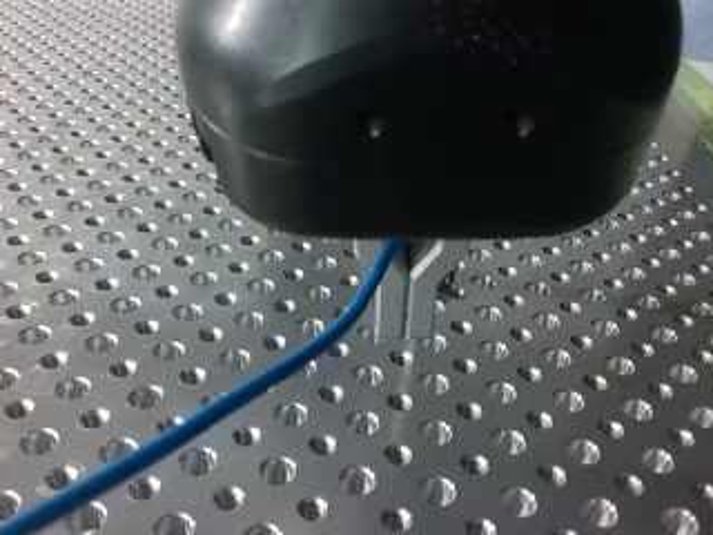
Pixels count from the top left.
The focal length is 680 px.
**Question:** Compared with the spot at column 656, row 317, is the spot at column 210, row 366 closer to the camera? Format: JSON
**Answer:** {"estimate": true}

**Question:** Which of these two is further from the camera: the spot at column 685, row 146, the spot at column 526, row 420? Format: JSON
**Answer:** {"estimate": "spot at column 685, row 146"}

**Question:** Estimate the camera's range to the spot at column 125, row 435. Report lengths in m. Format: JSON
**Answer:** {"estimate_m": 0.173}

**Question:** Could you estimate how far the spot at column 482, row 409 is from the camera, in m? Format: JSON
**Answer:** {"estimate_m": 0.194}

**Question:** Tell me how far into the scene the spot at column 676, row 511 sits, measured from the camera. Report lengths in m. Format: JSON
**Answer:** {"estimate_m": 0.169}

